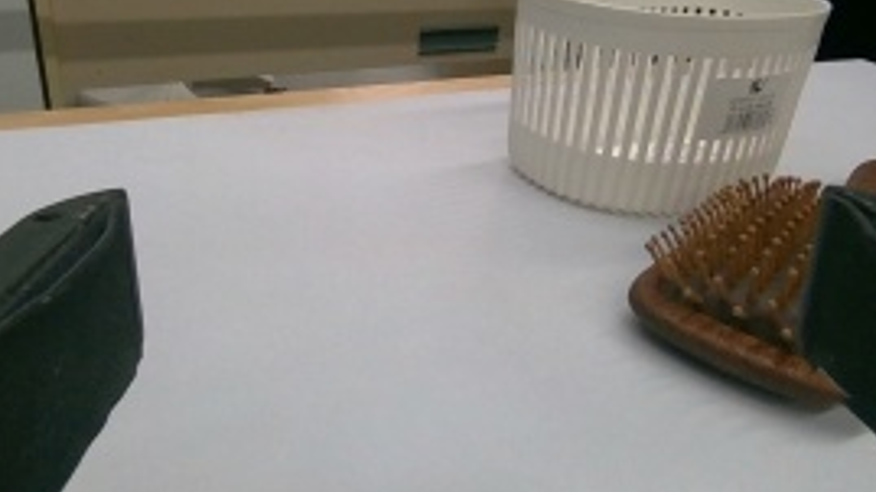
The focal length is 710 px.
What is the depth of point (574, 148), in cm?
34.2
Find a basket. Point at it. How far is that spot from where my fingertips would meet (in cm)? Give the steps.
Where the fingertips would meet: at (452, 220), depth ≈ 11.4 cm
Basket: at (662, 66), depth ≈ 31.0 cm
Forward = object depth − fingertip depth = 31.0 − 11.4 = 19.6 cm
Right of the fingertips ≈ 10.9 cm
Down from the fingertips ≈ -5.4 cm
Straight-line distance = √(forward² + right² + down²) = √(19.6² + 10.9² + (-5.4)²) = 23.1 cm
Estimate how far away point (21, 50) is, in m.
1.310
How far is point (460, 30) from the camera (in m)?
1.677
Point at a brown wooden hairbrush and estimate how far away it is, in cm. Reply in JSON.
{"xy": [718, 291], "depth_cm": 24.0}
